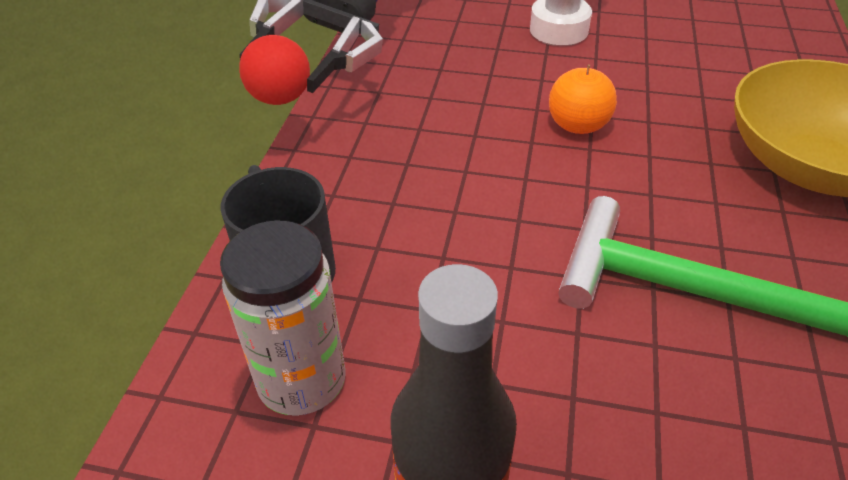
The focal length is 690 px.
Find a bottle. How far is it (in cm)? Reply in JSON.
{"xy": [454, 386], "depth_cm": 28.0}
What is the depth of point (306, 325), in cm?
41.8
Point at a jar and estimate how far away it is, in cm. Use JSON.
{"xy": [284, 315], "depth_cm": 40.3}
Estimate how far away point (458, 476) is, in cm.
30.7
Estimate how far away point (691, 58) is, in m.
0.810
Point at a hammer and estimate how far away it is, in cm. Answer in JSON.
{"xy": [684, 276], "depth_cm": 54.5}
